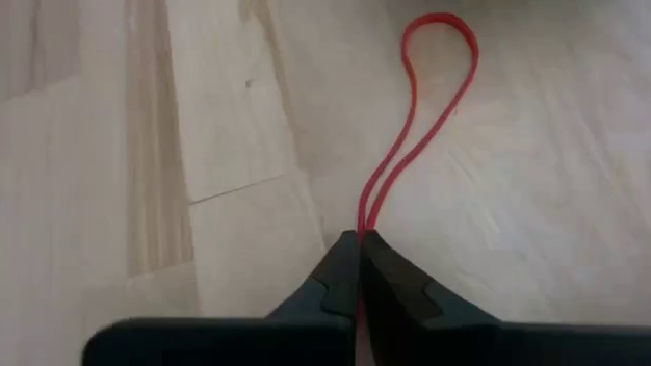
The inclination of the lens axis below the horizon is 70 degrees.
